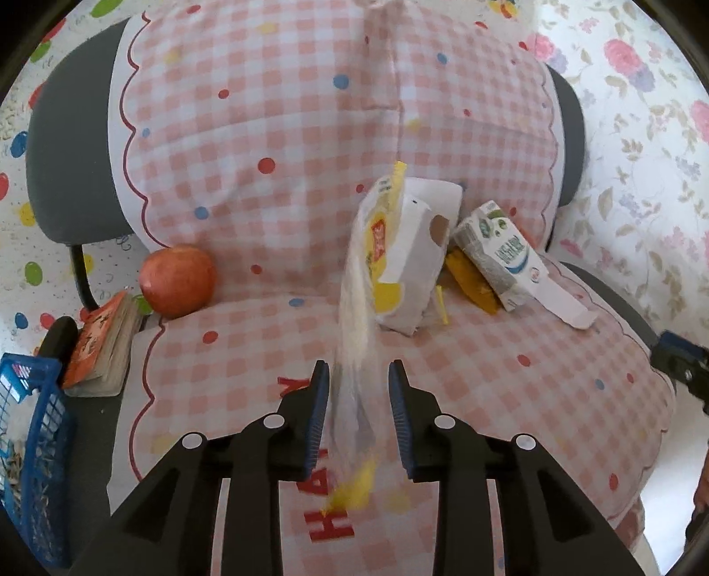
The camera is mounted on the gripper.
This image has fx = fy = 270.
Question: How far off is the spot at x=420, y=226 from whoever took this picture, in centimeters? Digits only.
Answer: 24.0

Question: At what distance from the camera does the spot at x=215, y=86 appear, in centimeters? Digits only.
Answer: 15.4

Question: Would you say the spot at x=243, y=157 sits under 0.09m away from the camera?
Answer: No.

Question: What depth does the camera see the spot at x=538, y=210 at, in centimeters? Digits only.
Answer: 34.5

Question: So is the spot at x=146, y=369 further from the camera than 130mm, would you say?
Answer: Yes.

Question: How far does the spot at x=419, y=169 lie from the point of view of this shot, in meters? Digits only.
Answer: 0.261

